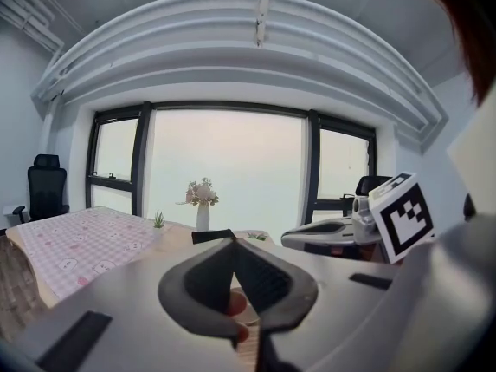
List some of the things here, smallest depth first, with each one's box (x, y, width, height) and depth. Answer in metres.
green potted plant: [154, 210, 10, 19]; 0.642 m
white flower vase: [196, 203, 13, 29]; 0.702 m

